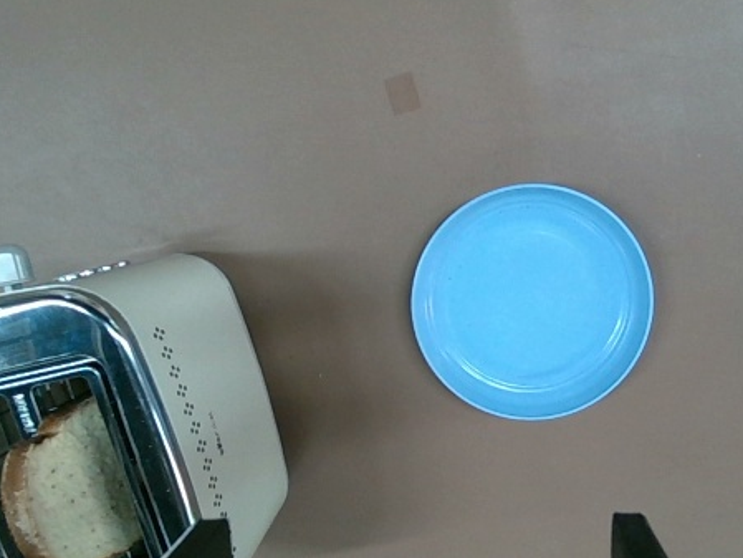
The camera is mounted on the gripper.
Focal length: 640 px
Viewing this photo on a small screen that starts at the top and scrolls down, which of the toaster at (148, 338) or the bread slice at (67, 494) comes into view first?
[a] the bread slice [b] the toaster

b

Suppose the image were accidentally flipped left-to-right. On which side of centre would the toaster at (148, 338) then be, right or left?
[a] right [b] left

a

